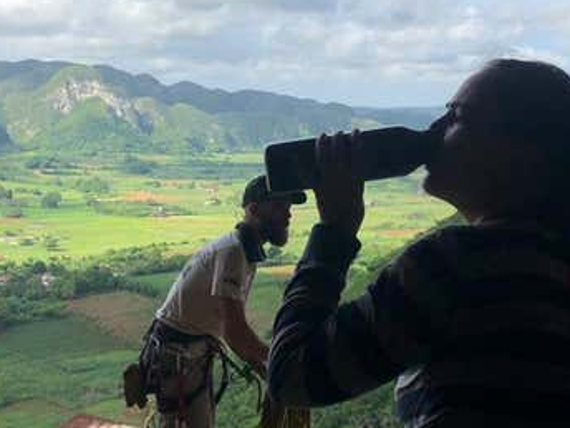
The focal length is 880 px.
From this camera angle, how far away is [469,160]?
183 centimetres

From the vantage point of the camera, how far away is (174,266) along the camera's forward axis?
61208 mm

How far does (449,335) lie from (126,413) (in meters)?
40.0

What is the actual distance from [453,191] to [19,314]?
179ft

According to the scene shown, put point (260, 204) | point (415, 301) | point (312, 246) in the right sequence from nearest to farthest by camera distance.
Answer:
1. point (415, 301)
2. point (312, 246)
3. point (260, 204)

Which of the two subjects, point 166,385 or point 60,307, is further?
point 60,307

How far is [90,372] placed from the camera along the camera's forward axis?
1686 inches

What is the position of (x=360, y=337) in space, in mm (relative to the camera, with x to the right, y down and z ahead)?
(144, 236, 1686)

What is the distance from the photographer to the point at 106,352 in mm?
46563

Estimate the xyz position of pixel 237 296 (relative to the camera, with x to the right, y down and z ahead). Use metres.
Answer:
(-0.24, 0.42, 4.51)

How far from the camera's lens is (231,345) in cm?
457

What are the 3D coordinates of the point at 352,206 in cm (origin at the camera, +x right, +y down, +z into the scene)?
(15, -2, 196)

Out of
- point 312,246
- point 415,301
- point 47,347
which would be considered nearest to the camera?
point 415,301

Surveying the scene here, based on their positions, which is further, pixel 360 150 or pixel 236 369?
pixel 236 369

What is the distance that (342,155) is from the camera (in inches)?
77.7

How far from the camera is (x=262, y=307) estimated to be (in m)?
41.5

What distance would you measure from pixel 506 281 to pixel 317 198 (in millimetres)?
506

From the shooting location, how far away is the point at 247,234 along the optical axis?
4430 mm

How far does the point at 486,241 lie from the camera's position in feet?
5.59

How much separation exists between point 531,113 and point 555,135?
0.07 metres

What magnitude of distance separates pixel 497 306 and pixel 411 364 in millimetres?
197

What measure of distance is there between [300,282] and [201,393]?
122 inches

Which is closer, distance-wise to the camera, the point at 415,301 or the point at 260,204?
the point at 415,301
